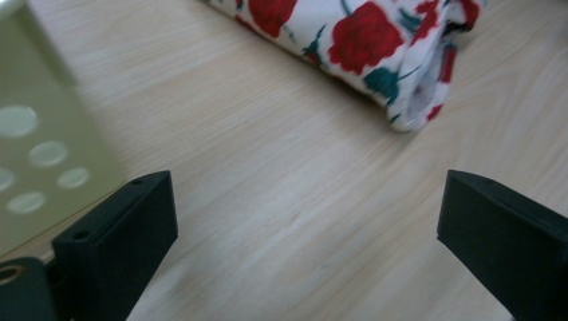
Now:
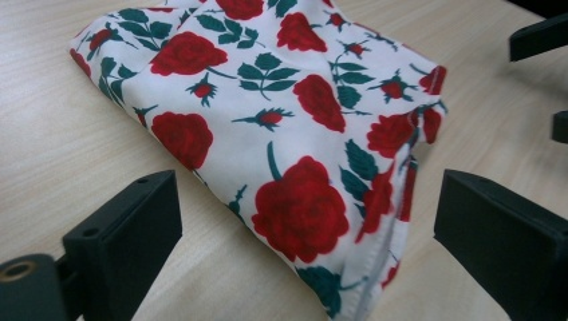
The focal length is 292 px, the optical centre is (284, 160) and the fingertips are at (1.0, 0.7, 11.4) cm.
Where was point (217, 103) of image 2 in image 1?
out of view
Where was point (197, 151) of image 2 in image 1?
[286, 8]
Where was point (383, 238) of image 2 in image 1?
[431, 42]
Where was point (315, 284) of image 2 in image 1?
[379, 81]
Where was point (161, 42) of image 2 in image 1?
out of view
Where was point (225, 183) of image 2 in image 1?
[309, 28]
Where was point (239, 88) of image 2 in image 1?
out of view
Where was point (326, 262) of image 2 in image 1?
[388, 63]
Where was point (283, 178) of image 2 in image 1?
[353, 14]
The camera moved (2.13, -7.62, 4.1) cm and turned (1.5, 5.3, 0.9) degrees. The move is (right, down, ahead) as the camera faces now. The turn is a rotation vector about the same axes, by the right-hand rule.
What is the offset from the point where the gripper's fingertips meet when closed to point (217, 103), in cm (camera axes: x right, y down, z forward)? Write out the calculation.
Match in image 1: out of view, so can't triangulate
Depth: about 13.4 cm
Right of the camera = (x - centre x) * depth / focal length = (217 - 284) * 13.4 / 292 = -3.1 cm
Down from the camera = (y - centre y) * depth / focal length = (103 - 160) * 13.4 / 292 = -2.6 cm
Offset = (right, down, depth) - fingertips = (-3.1, -2.6, 13.4) - (1.0, 0.7, 11.4) = (-4.1, -3.3, 2.0) cm
Between the fingers? no
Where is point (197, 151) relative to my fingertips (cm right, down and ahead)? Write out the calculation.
Match in image 1: (286, 8)
Lens distortion: small
Corrected for the turn = (286, 8) rotated by (-1.5, -5.3, -0.9) degrees = (257, 17)
Disparity in y = 17 - 151 = -134 px
Pixels from centre = 17 - 160 = -143 px
Depth = (focal length * move down - pixels from centre * move ahead) / disparity = (292 * (-7.62) - (-143) * 4.1) / (-134) = (-2225.04 - (-586.3)) / (-134) = -1638.74 / (-134) = 12.2 cm
Right of the camera = (x - centre x) * depth / focal length = (197 - 284) * 12.2 / 292 = -3.6 cm
Down from the camera = (y - centre y) * depth / focal length = (151 - 160) * 12.2 / 292 = -0.4 cm
Offset = (right, down, depth) - fingertips = (-3.6, -0.4, 12.2) - (1.0, 0.7, 11.4) = (-4.6, -1.1, 0.8) cm
Between the fingers? maybe
